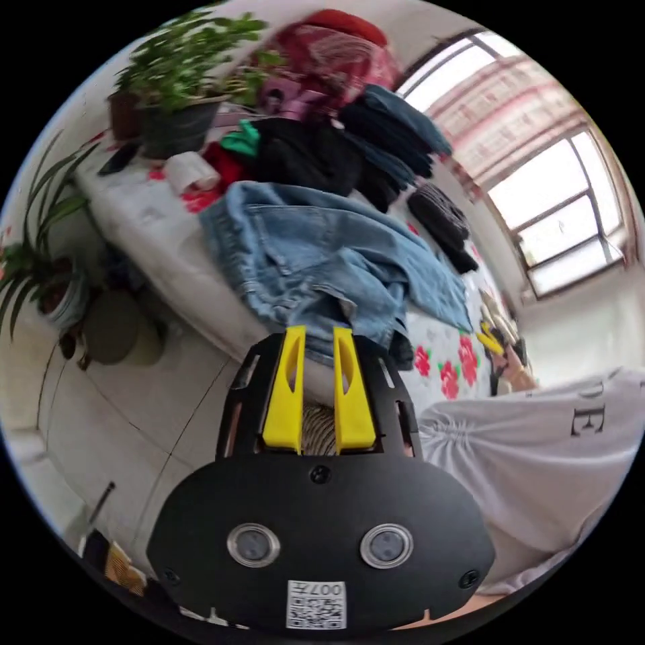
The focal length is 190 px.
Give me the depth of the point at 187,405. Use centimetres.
69.8

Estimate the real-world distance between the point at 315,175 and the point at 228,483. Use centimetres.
41.6

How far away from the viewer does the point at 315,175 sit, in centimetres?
28.7

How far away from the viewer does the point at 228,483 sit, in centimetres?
4.0

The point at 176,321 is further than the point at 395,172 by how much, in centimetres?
29.9

